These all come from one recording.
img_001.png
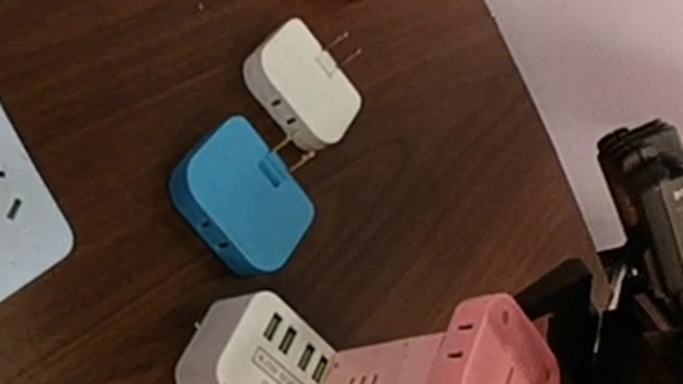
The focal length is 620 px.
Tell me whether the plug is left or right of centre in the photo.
Right

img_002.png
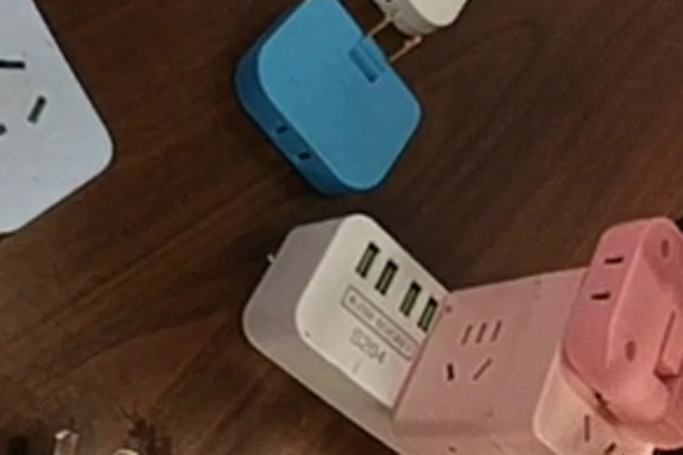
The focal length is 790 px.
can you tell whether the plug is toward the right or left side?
Right

